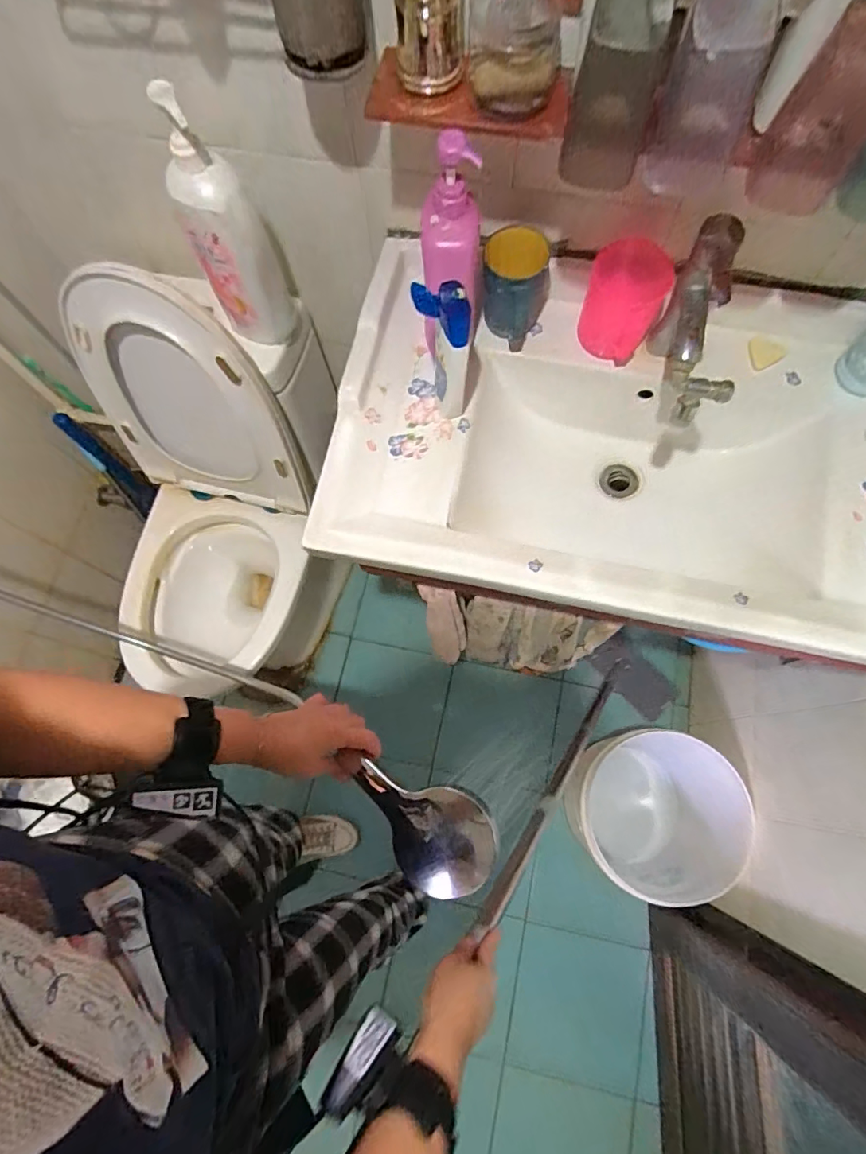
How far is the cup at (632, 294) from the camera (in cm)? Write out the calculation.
Edge pixels: (645, 238), (604, 361)
True size ~ 17.0 cm
Size in pixels = sqrt((645 - 604)**2 + (361 - 238)**2) = 130 px
Focal length ~ 490 px
Depth = focal length * true size / size in pixels = 490 * 17.0 / 130 = 64.1 cm
